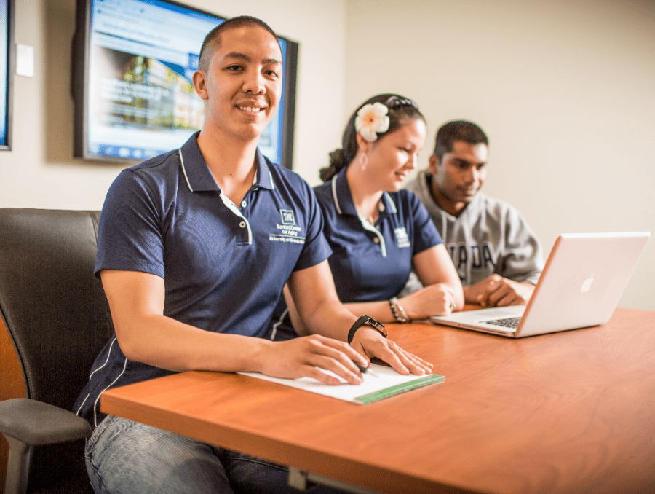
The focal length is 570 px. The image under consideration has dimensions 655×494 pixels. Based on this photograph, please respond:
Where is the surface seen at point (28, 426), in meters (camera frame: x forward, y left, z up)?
(0.91, 0.47, -0.28)

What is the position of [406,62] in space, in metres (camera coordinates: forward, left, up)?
(3.35, -0.46, 1.08)

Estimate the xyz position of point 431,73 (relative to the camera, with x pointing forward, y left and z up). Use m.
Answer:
(3.27, -0.59, 0.98)

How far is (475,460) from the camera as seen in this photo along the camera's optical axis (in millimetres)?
644

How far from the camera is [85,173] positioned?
2170mm

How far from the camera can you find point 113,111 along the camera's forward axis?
216cm

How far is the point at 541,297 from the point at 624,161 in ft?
5.94

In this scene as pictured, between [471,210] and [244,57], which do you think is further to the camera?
[471,210]

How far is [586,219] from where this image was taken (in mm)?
2879

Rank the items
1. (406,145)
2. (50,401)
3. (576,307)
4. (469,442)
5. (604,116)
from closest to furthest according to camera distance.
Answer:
(469,442) → (50,401) → (576,307) → (406,145) → (604,116)

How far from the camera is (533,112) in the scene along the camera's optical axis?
2973 mm

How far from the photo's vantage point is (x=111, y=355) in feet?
3.99

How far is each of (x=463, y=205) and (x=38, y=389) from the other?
1.76 m

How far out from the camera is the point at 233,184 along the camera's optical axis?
1361mm

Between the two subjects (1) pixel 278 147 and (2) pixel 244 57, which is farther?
(1) pixel 278 147

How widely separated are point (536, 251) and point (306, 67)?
1.63 meters

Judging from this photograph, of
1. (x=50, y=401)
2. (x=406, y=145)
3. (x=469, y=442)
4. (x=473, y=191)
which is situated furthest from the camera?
(x=473, y=191)

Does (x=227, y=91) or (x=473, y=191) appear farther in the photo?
(x=473, y=191)

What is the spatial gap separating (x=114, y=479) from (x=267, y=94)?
919 millimetres

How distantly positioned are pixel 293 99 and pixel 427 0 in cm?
99

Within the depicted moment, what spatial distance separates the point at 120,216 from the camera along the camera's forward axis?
1.13m

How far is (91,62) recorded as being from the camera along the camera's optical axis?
6.75ft

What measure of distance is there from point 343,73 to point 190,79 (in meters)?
1.32
